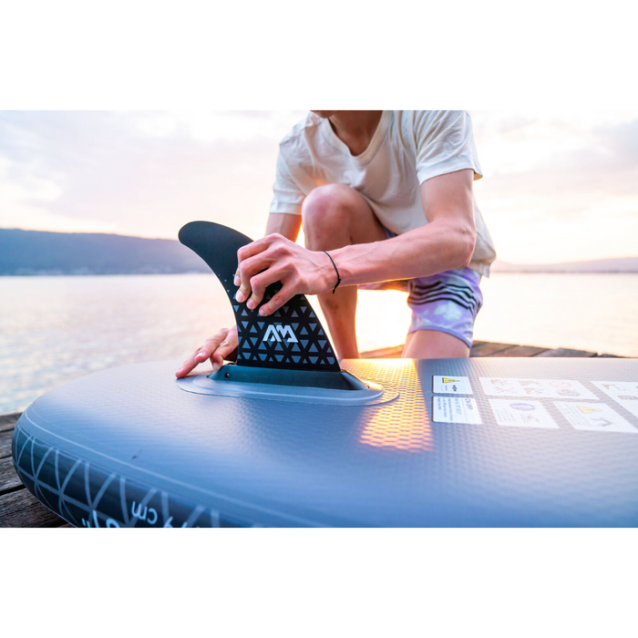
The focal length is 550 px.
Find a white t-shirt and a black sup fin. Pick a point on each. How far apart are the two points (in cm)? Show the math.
White t-shirt: pixel (383, 168), depth ≈ 112.1 cm
Black sup fin: pixel (253, 329), depth ≈ 78.3 cm
Difference in the image plane ≈ 39.4 cm
Depth difference = 112.1 − 78.3 = 33.8 cm
Distance = √(difference in the image plane² + depth difference²) = √(39.4² + 33.8²) = 51.9 cm
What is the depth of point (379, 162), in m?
1.115
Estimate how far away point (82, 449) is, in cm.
64.6
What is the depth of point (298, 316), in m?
0.757
